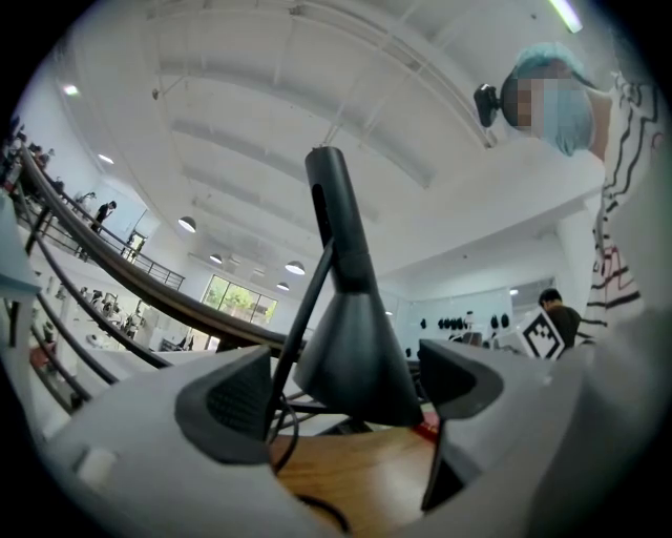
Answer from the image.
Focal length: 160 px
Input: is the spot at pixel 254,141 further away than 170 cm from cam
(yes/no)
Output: Yes.
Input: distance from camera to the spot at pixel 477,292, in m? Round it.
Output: 2.80 m.
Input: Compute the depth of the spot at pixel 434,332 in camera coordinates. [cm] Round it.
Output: 329 cm.
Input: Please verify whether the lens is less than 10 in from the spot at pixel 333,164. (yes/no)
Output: Yes.
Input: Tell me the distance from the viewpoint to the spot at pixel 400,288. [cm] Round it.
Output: 436 cm.
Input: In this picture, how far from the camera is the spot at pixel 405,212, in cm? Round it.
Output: 296 cm.
